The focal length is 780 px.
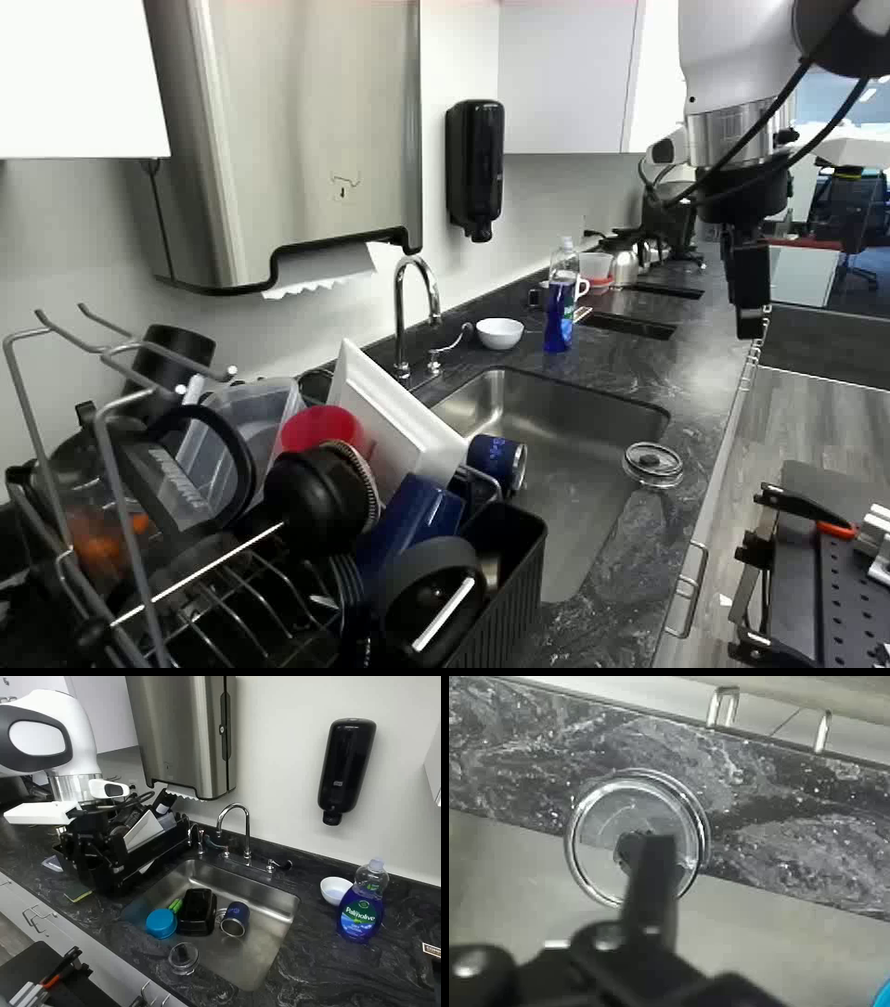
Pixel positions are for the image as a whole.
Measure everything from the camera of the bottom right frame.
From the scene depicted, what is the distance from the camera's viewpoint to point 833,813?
45.1 centimetres

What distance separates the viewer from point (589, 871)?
475 mm

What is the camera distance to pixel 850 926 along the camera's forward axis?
601 mm

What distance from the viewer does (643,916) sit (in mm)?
128

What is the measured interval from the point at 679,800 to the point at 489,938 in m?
0.27

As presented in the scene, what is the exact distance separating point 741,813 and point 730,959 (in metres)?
0.20

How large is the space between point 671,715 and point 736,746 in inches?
1.71

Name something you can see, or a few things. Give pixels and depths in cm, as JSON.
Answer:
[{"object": "lid", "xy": [632, 804], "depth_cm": 47.7}]

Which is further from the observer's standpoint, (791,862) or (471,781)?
(471,781)

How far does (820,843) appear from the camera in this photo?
45.6cm

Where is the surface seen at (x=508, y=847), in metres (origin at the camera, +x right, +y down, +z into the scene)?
(-0.127, 0.004, 0.639)

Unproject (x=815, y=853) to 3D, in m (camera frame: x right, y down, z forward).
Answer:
(0.087, 0.008, 0.458)

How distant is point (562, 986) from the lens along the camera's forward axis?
11.7 centimetres

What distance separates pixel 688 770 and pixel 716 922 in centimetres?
19.5

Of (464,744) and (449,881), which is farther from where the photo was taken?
(449,881)

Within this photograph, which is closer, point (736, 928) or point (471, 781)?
point (471, 781)

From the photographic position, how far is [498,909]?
66.0cm

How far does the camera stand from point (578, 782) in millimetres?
482
